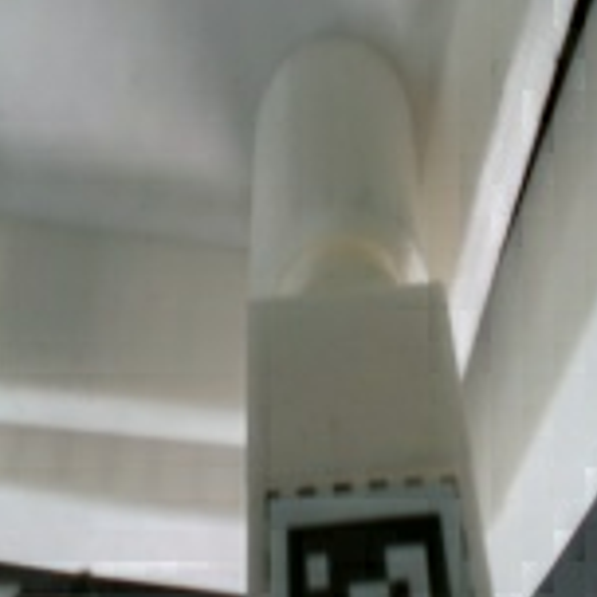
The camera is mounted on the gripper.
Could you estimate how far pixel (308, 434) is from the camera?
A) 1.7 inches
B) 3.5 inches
B)
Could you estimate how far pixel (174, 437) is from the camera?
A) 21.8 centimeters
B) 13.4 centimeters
B)
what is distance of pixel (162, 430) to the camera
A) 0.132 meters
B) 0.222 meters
A)
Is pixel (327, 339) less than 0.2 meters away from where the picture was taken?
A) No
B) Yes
B)
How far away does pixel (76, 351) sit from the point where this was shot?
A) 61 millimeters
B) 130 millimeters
B)
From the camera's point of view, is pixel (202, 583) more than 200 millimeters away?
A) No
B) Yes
A)
